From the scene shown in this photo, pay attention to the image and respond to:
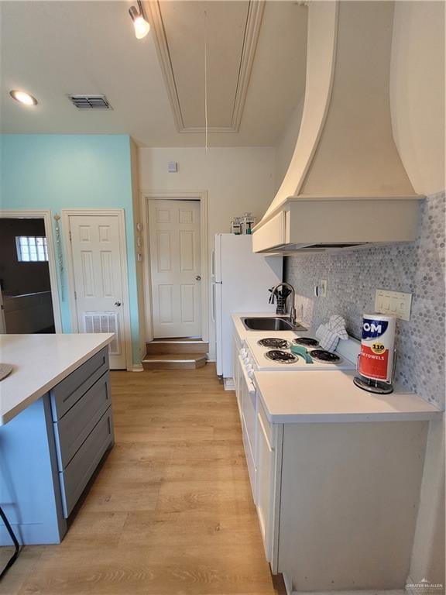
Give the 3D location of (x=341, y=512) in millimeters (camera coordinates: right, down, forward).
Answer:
(464, 845, 950)

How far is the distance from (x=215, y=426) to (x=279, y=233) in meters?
1.77

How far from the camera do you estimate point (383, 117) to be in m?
1.00

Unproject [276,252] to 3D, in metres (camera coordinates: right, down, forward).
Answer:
(0.43, -0.36, 1.93)

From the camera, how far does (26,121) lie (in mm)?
2615

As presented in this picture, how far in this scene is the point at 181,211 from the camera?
11.5 ft

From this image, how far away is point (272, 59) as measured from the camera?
1790mm

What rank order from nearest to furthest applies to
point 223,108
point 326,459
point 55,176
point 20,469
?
point 326,459 < point 20,469 < point 223,108 < point 55,176

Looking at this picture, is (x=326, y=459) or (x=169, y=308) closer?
(x=326, y=459)

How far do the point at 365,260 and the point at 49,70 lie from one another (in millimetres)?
2758

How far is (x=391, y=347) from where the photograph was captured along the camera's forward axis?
0.98 meters

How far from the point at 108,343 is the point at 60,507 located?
2.91ft

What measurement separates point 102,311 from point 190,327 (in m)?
1.24

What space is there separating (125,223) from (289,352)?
8.59 feet

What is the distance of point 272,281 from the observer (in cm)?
271

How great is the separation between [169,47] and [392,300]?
221cm

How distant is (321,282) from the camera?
183 cm

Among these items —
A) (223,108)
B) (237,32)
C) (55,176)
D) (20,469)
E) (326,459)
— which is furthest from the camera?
(55,176)

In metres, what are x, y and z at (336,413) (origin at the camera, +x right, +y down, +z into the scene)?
(0.41, 0.42, 0.87)

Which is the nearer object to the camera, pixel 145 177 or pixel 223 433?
pixel 223 433

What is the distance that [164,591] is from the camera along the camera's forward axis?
1057 millimetres

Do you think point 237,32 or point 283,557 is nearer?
point 283,557

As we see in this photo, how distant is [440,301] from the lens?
0.85m
